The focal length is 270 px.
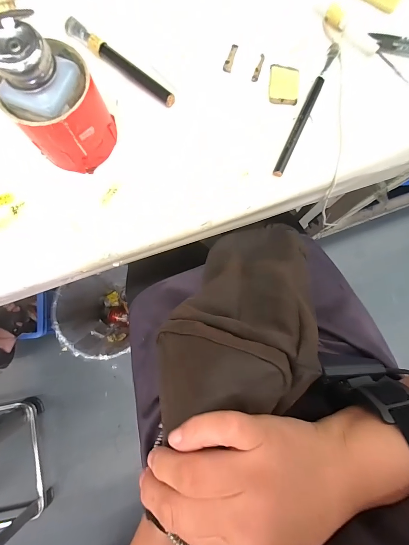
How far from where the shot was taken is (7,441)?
115.3 cm

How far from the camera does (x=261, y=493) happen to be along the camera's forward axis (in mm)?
141

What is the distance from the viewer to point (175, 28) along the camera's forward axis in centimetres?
30.7

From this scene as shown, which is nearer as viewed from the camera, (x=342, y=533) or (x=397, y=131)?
(x=342, y=533)

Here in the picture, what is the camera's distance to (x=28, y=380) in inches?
41.11

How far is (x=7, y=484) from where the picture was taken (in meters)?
1.123

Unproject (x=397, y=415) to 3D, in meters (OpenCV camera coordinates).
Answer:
(0.128, 0.095, 0.175)

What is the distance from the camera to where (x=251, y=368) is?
160 mm

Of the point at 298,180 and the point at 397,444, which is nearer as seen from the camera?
the point at 397,444

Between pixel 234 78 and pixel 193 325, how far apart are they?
265mm

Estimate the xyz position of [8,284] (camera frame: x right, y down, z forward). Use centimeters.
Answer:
(-20.2, 1.3, 28.2)

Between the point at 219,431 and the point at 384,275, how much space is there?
155.7 cm

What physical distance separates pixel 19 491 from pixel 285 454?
5.106ft

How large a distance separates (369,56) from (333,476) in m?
0.388

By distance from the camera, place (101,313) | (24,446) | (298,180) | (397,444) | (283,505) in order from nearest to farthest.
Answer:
(283,505)
(397,444)
(298,180)
(101,313)
(24,446)

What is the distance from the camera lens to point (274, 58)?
0.286m

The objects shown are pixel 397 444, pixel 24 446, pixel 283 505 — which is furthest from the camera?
pixel 24 446

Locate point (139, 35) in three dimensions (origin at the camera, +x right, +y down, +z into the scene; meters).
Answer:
(-0.071, -0.261, 0.307)

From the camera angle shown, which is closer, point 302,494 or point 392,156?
point 302,494

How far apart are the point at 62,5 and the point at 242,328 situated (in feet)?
1.376

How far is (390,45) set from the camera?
29.0 centimetres

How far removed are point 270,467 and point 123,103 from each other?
1.168 ft

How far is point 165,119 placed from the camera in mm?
295
